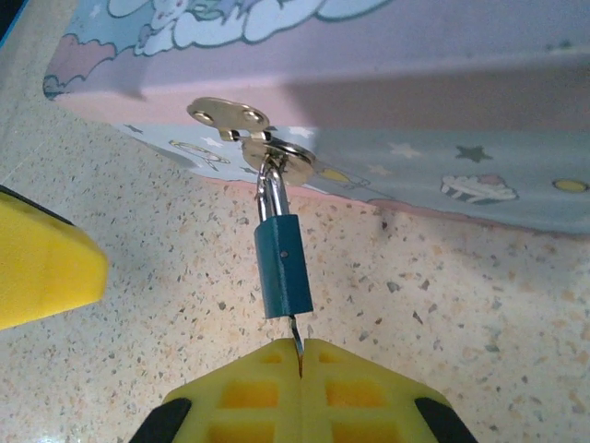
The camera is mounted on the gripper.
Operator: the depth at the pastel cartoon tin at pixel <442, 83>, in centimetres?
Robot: It's about 4.9 cm away.
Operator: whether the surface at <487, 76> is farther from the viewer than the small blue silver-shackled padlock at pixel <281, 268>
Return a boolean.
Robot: False
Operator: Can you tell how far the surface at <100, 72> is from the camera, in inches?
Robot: Approximately 3.9 in.
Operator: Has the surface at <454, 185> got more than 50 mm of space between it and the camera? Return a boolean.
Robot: True
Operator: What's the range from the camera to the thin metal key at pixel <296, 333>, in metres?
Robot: It's about 0.091 m away.
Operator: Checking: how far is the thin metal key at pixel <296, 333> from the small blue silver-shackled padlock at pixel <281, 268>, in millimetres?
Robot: Close to 18 mm.
